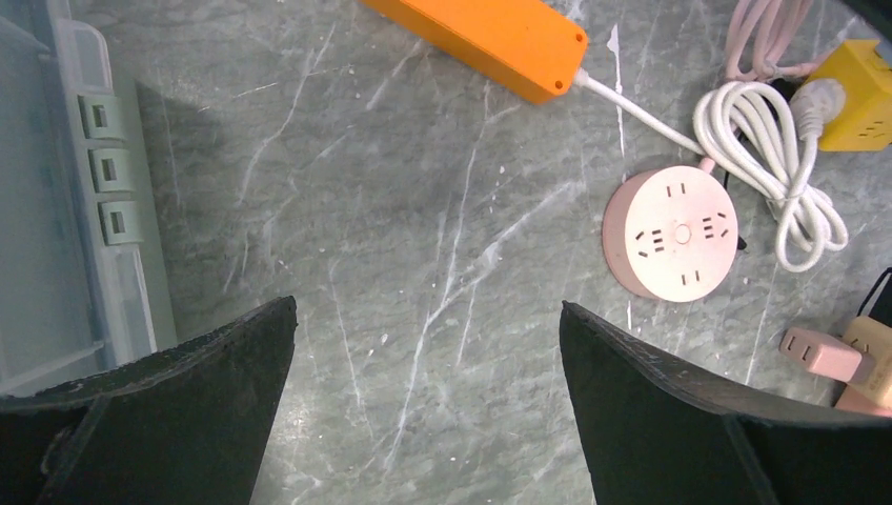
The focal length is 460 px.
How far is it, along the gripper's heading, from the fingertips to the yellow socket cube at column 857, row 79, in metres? ~0.228 metres
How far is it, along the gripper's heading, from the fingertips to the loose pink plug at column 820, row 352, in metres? ~0.085 metres
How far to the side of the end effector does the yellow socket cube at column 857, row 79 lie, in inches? 12.0 inches right
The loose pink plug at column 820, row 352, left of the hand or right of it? Right
